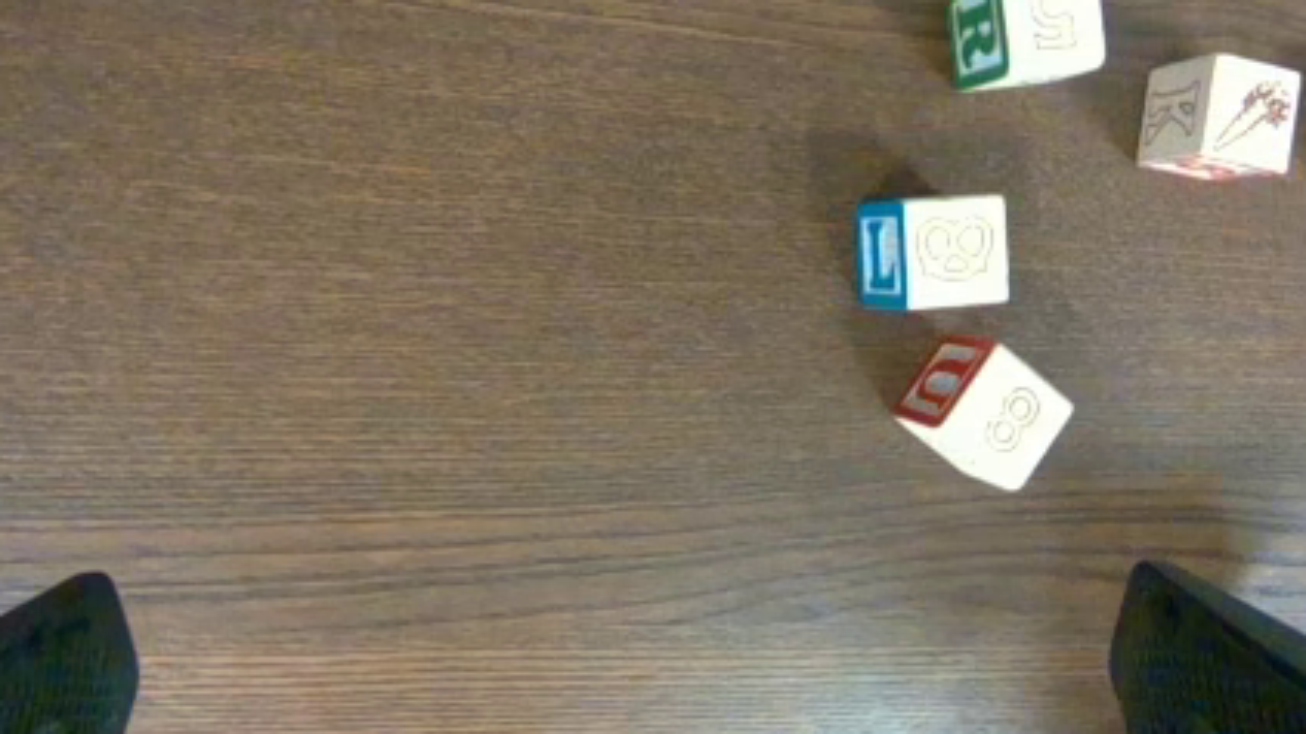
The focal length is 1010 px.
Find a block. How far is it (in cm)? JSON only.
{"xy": [982, 407], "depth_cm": 27.5}
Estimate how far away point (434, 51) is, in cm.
27.6
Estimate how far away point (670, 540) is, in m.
0.29
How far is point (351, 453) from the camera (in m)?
0.27
